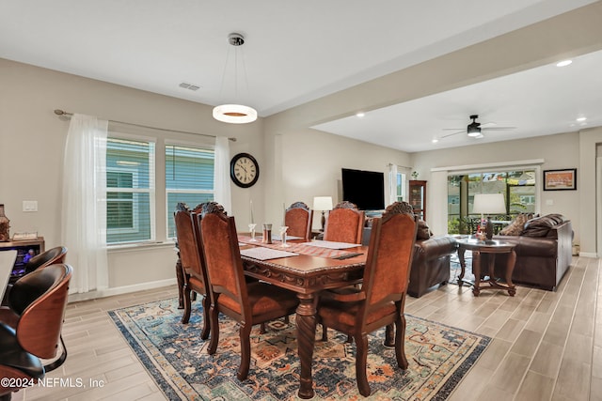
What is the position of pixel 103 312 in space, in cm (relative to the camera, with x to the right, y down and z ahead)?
(-210, 119, 324)

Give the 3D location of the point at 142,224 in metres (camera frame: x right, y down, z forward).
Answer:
(-2.16, 0.33, 4.14)

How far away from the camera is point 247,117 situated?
3.13 metres

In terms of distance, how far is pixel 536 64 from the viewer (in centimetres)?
250

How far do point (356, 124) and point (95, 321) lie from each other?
16.4ft

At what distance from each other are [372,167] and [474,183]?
3054 millimetres

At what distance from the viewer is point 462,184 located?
8.59 metres

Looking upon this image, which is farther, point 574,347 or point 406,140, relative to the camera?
point 406,140

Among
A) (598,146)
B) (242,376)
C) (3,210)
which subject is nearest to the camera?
(242,376)

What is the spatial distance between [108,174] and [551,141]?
336 inches

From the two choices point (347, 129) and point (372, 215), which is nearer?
point (347, 129)

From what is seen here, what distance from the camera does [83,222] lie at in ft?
11.5

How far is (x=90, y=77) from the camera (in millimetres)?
3635

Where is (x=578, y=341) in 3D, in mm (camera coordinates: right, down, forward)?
(2323, 1183, 2553)

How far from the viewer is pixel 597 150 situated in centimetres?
618

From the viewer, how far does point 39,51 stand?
301cm

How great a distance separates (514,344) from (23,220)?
16.1ft

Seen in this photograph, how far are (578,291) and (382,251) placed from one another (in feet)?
12.6

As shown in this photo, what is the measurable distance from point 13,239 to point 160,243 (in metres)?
1.52

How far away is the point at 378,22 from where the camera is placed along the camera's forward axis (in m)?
2.53

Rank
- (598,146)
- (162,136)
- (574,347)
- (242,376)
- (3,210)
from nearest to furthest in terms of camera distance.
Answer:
(242,376) < (574,347) < (3,210) < (162,136) < (598,146)

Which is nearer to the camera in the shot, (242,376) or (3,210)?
(242,376)

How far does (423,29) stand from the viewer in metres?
2.62
